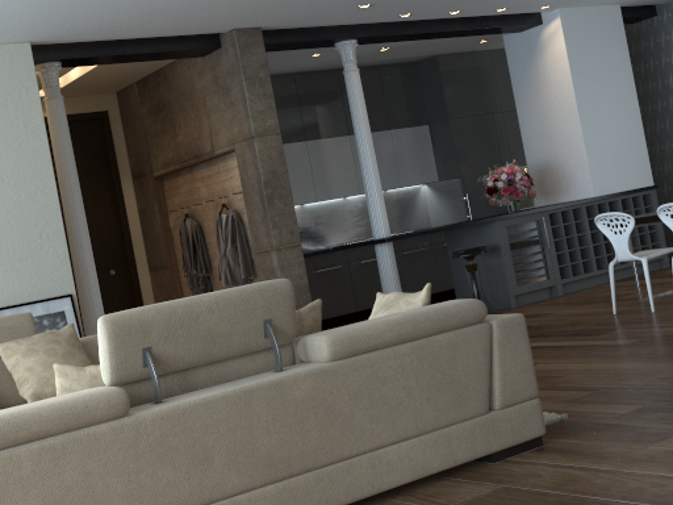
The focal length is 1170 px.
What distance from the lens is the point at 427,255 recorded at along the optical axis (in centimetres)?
1386

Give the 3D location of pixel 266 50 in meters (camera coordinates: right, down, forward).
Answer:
(-0.66, -1.92, 11.08)

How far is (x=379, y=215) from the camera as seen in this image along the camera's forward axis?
11361 mm

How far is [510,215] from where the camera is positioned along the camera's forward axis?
459 inches

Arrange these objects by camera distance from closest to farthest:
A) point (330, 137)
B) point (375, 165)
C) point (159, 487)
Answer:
1. point (159, 487)
2. point (375, 165)
3. point (330, 137)

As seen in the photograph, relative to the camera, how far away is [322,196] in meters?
13.7

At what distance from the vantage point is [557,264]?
12.0 m

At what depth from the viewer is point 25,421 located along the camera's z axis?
13.0 ft

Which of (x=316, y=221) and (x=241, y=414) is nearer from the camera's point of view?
(x=241, y=414)

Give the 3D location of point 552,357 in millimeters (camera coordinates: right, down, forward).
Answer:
(1437, 696, 7699)

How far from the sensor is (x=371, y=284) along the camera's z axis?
1343 centimetres

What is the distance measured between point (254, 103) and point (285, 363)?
5.83 m

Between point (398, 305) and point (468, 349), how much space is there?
66cm

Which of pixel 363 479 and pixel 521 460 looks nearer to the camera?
pixel 363 479

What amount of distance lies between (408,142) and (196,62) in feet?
13.2

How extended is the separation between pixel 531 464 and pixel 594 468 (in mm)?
348

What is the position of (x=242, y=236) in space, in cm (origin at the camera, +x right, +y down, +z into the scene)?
(-86, -16, 1088)

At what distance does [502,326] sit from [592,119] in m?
7.83

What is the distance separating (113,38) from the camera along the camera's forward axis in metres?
9.80

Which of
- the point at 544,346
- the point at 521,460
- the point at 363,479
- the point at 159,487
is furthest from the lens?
the point at 544,346

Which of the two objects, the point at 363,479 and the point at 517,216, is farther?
the point at 517,216

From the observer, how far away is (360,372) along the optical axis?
4.62m

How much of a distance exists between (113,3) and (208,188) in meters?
3.22
